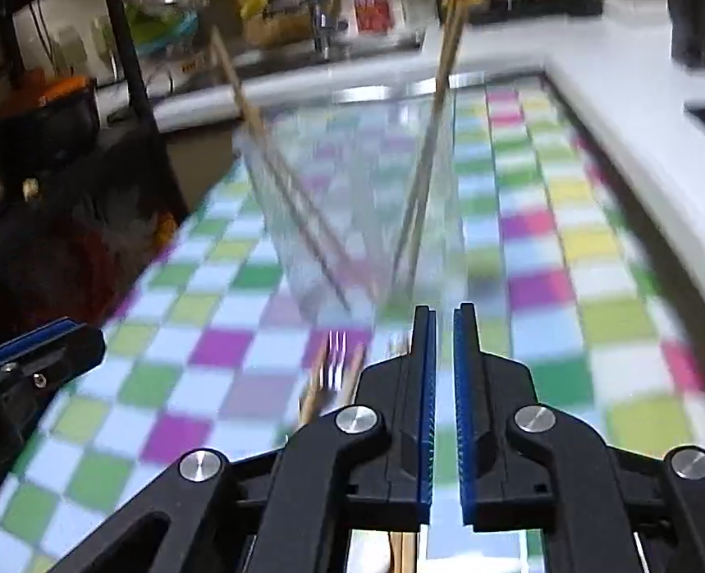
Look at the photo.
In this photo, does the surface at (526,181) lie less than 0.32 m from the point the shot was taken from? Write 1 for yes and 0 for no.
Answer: 0
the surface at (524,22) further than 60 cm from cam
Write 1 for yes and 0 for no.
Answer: 1
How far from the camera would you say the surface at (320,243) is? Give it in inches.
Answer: approx. 15.0 in
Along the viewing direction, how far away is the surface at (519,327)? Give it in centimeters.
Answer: approx. 34.8 cm
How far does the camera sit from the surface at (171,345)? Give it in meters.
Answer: approx. 0.425 m
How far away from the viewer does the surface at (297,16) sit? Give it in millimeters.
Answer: approx. 1231 mm
